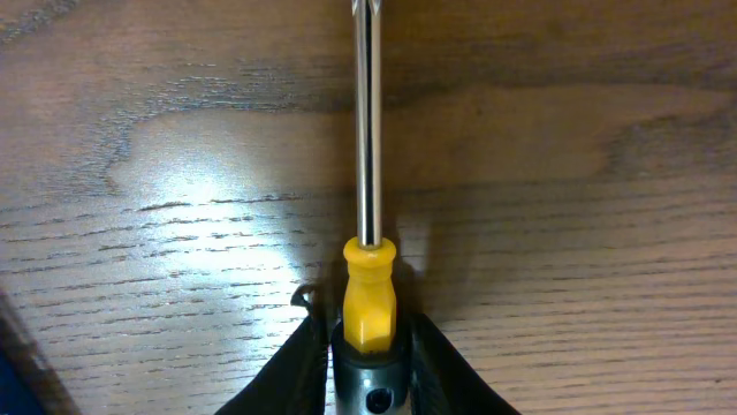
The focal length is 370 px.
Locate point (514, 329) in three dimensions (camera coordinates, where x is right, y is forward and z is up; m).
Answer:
(0.039, 0.097, -0.032)

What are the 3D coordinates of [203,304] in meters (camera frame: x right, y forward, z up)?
(-0.041, 0.094, -0.025)

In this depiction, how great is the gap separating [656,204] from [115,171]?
4.61 inches

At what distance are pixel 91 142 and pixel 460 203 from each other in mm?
77

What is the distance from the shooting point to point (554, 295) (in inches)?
3.65

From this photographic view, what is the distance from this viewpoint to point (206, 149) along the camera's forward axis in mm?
76

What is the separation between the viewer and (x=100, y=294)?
0.09 metres

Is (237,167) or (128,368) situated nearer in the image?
(237,167)

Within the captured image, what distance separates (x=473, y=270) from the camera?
0.292 feet

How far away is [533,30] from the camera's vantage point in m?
0.07

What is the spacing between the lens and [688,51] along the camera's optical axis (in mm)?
68

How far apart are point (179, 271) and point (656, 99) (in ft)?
0.36

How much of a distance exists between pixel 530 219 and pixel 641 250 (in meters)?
0.03

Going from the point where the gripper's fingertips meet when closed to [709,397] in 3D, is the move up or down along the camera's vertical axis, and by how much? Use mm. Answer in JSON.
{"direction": "down", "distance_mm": 21}

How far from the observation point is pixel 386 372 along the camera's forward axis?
80mm

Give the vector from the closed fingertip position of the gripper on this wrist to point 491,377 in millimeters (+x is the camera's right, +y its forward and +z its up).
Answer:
(36, 11, -14)

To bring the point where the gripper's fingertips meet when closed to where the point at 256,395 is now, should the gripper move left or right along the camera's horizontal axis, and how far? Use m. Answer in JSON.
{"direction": "left", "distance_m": 0.017}

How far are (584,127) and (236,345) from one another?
9.8cm

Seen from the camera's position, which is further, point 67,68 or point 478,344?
point 478,344

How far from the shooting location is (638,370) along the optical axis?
0.10 meters

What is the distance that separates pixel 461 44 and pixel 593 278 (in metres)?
0.07

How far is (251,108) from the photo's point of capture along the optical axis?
2.85 inches

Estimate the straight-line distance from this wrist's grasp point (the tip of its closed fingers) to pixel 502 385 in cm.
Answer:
4.5

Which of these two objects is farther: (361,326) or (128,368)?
(128,368)

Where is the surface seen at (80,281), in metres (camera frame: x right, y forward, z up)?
(-0.070, 0.090, -0.019)
